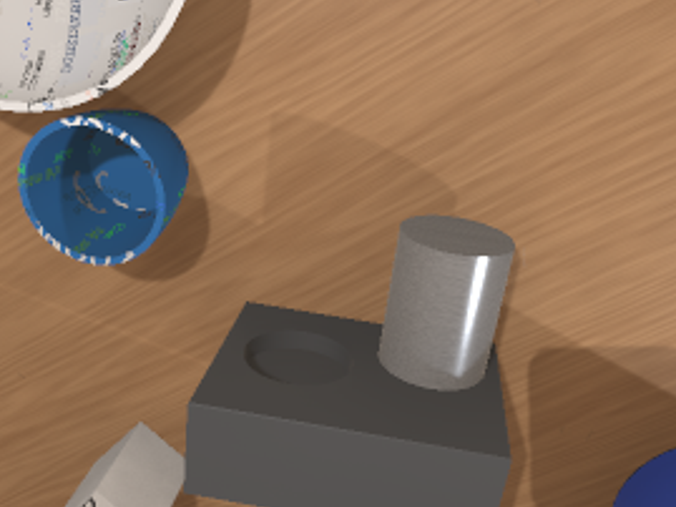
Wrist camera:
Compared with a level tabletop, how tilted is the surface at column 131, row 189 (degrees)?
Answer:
around 0°
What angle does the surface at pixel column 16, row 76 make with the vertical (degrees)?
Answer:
around 30°
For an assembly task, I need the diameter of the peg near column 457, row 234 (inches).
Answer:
around 1.5 inches
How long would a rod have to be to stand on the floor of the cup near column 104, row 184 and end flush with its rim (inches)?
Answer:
around 1.5 inches
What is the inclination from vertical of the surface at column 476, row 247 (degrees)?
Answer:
around 2°
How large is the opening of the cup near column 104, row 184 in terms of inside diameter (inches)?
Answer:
around 1.7 inches
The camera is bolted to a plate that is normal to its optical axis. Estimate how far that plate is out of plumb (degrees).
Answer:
around 68°
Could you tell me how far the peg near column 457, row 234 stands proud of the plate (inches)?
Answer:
around 1.9 inches
